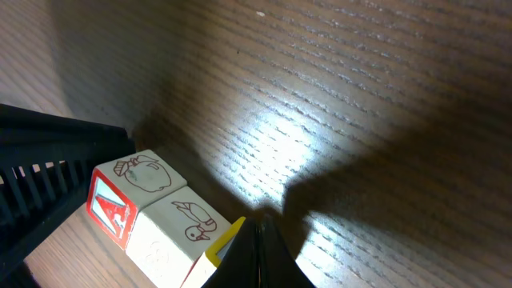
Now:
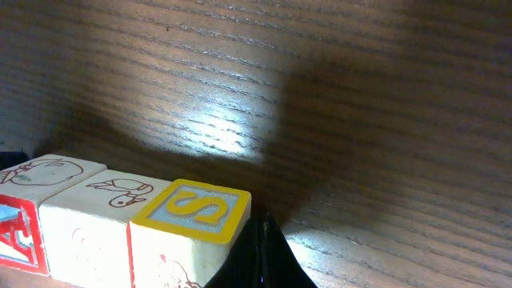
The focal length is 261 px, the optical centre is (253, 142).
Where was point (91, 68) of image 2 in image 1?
[175, 70]
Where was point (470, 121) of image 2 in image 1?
[499, 200]
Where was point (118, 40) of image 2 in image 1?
[199, 53]
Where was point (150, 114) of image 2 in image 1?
[210, 116]
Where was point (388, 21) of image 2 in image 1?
[433, 87]
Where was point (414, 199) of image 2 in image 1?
[422, 256]
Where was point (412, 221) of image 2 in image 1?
[416, 275]
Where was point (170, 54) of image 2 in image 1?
[235, 73]
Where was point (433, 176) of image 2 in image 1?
[446, 240]
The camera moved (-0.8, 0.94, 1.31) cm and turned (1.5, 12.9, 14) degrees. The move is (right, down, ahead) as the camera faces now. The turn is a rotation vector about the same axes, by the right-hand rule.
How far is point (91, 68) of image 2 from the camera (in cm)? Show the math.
In image 1: (175, 70)
Lens distortion: small
Corrected for the turn = (175, 70) rotated by (-1.5, -12.9, -14) degrees = (90, 101)
Parallax in y = 101 - 68 = 33 px
Pixels from centre = 101 - 142 = -41 px
Depth = (focal length · move down - pixels from centre · move ahead) / parallax = (261 · 0.94 - (-41) · 1.31) / 33 = (245.34 - (-53.71)) / 33 = 299.05 / 33 = 9.1 cm
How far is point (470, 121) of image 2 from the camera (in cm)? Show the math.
In image 1: (499, 200)
Lens distortion: small
Corrected for the turn = (499, 200) rotated by (-1.5, -12.9, -14) degrees = (413, 152)
Parallax in x = 413 - 470 = -57 px
Pixels from centre = 413 - 253 = 160 px
Depth = (focal length · move right - pixels from centre · move ahead) / parallax = (261 · (-0.8) - 160 · 1.31) / (-57) = (-208.8 - 209.6) / (-57) = -418.4 / (-57) = 7.3 cm
